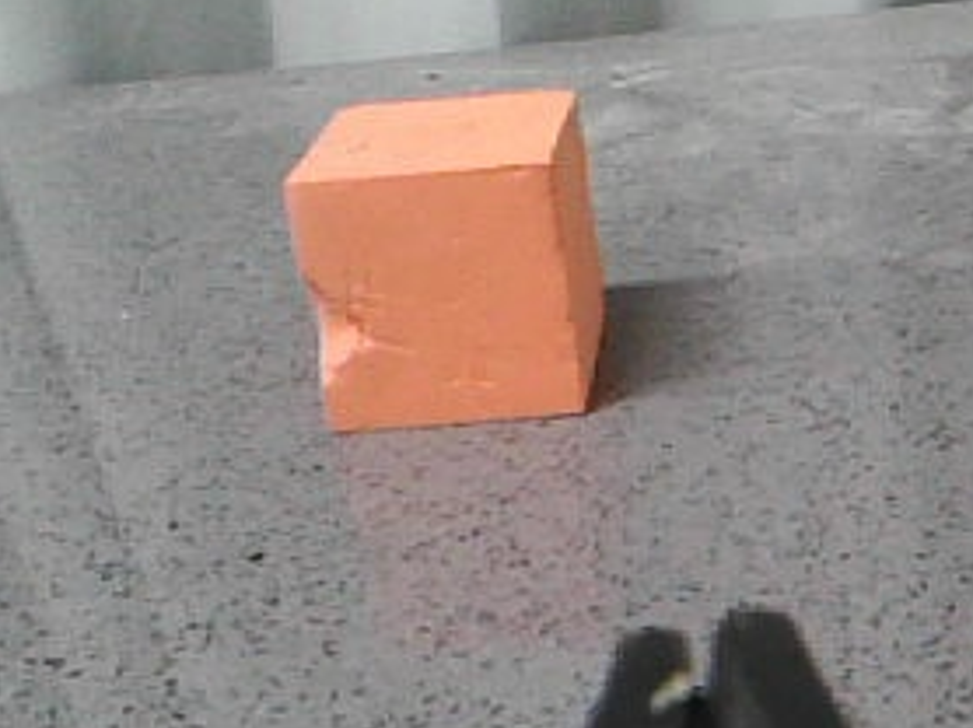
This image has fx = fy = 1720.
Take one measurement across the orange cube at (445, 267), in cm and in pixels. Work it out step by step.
Actual size ≈ 7.9 cm
Endpoints: (431, 101), (459, 422)
Size in pixels = √((459 − 431)² + (422 − 101)²) = 322 px
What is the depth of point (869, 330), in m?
0.423
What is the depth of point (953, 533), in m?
0.330
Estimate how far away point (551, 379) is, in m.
0.392
